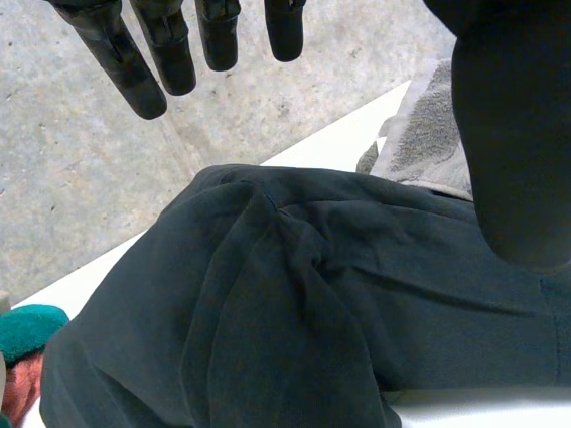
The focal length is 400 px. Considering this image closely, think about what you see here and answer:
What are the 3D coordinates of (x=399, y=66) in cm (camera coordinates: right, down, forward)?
(25.7, -33.3, 87.8)

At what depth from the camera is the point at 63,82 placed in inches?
22.62

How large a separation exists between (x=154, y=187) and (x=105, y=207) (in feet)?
0.269

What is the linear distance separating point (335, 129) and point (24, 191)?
525mm

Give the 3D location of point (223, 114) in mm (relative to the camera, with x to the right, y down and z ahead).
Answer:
(-110, -176, 699)

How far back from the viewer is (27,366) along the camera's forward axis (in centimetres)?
34.7

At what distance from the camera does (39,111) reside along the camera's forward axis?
0.568 metres

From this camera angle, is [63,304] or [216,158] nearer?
[63,304]

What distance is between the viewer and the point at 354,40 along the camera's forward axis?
2.644 feet

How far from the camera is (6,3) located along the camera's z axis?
0.529 metres

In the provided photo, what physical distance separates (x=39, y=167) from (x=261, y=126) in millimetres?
363

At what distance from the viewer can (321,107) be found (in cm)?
79.6

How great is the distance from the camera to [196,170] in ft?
2.277

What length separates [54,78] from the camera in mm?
569

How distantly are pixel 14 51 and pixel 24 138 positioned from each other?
0.381 feet

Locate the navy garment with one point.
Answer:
[307,306]
